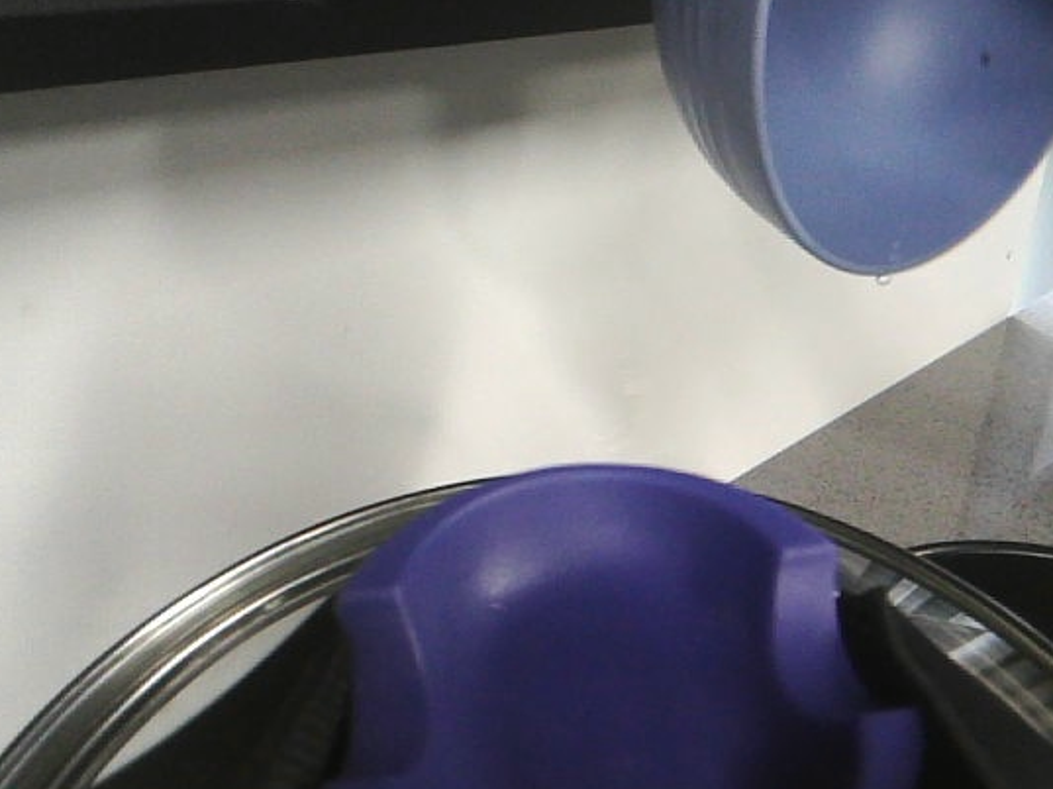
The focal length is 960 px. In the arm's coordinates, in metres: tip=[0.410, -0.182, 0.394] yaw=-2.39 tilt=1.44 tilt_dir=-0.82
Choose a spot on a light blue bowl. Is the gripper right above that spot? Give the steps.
Light blue bowl: pixel (873, 93)
Going straight down, the gripper lands at: (612, 653)
Gap right in the picture ≈ 0.087 m
Gap up in the picture ≈ 0.232 m
Picture right, in the arm's axes = (cos(yaw), sin(yaw)) = (cos(-2.39), sin(-2.39)) = (-0.731, -0.683)
Picture up, in the arm's axes = (-sin(yaw), cos(yaw)) = (0.683, -0.731)
Move = gap right × picture right + gap up × picture up = 0.087 × (-0.731, -0.683) + 0.232 × (0.683, -0.731) = (0.095, -0.229) m
Target = tip + move = (0.410, -0.182) + (0.095, -0.229) = (0.505, -0.411) m
Length of the move = √(0.095² + (-0.229)²) = 0.248 m
Lined up (within 0.02 m)? 0.248 ≥ 0.02, so no
